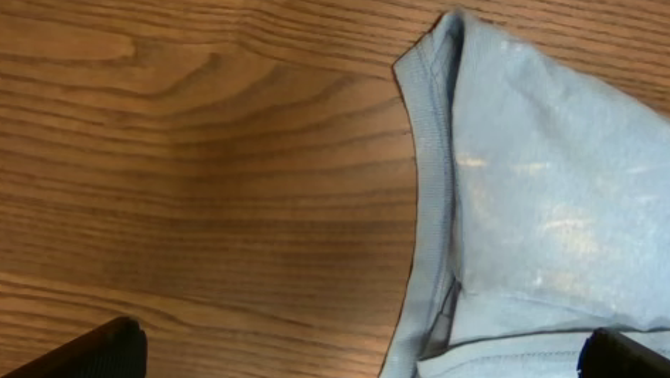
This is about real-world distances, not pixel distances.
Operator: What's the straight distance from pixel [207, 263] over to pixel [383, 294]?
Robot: Approximately 89 mm
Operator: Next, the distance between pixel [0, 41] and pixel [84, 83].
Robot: Approximately 41 mm
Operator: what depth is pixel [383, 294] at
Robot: Approximately 230 mm
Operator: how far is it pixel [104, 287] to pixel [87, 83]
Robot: Approximately 100 mm
